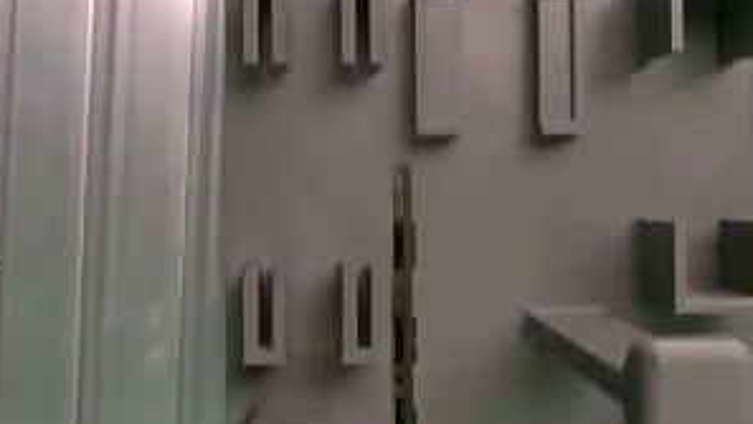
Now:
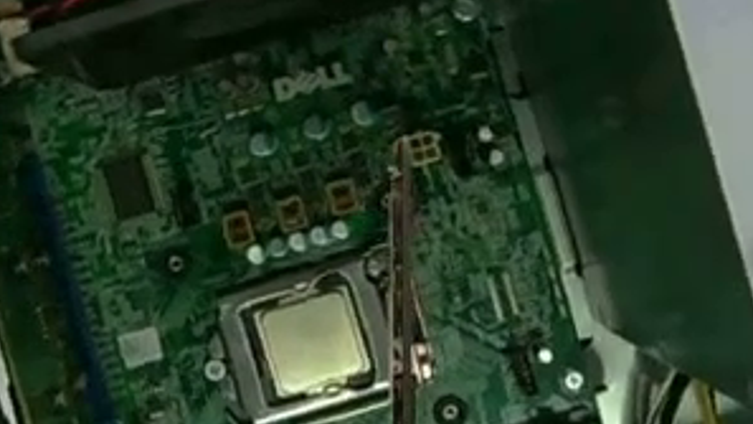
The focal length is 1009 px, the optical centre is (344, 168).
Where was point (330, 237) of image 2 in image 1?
out of view
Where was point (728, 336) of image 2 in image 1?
out of view
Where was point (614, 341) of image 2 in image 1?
out of view
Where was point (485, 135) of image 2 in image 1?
out of view
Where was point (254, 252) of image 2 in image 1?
out of view
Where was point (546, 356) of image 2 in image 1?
out of view
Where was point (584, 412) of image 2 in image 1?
out of view
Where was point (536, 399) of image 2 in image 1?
out of view
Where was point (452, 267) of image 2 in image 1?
out of view
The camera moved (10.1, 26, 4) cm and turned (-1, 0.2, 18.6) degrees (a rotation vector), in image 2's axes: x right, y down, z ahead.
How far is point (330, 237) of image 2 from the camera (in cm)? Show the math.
Same point in image 1: out of view, so can't triangulate
Depth ≈ 34.2 cm
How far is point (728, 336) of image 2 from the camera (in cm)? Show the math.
Same point in image 1: out of view, so can't triangulate
Depth ≈ 22.4 cm
